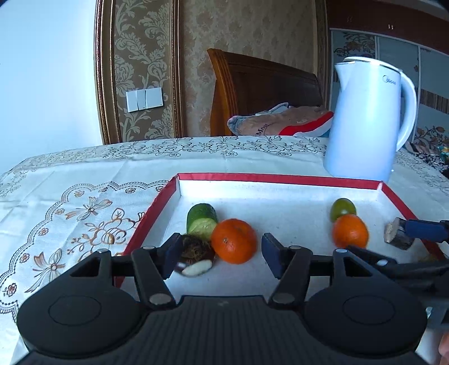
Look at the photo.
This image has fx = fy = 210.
I need the red-rimmed white tray at (x=289, y=207) at the white kettle. Do I move it left or right in the picture?
Answer:
right
With the gripper camera view in mind, would the orange at (x=234, y=238) be wider than 10 cm?
Answer:
No
The white kettle is the destination. Which way should the orange at (x=234, y=238) be pushed: left or right?
Answer:
right
Looking at the orange at (x=234, y=238), would the red-rimmed white tray at (x=289, y=207) have to come closer to the camera or go farther from it to end up there?
Answer:
closer
